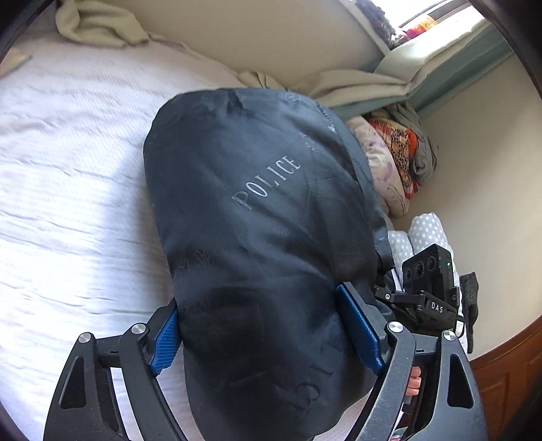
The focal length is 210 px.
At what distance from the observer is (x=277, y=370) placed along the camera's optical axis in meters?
0.08

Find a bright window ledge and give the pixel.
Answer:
[437,44]

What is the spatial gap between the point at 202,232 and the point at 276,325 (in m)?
0.06

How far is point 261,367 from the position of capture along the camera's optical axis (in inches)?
3.37

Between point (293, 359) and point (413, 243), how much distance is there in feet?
2.25

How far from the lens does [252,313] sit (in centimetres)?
9.3

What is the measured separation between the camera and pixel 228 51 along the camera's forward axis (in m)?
0.53

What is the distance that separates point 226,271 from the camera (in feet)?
0.33

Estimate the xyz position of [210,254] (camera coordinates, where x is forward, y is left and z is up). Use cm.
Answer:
(10.6, 2.8, -1.2)

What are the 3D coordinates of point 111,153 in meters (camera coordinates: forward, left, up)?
(0.194, 0.189, 0.095)

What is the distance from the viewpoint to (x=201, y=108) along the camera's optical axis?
16.1cm

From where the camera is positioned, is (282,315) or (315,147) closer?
(282,315)

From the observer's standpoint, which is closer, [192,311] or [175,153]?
[192,311]

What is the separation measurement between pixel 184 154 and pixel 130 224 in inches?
3.90

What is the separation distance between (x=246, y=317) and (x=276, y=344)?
0.77 inches

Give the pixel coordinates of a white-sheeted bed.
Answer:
(61, 176)

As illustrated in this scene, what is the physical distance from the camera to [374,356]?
0.231ft

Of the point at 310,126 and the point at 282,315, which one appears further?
the point at 310,126

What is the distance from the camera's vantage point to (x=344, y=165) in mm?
144
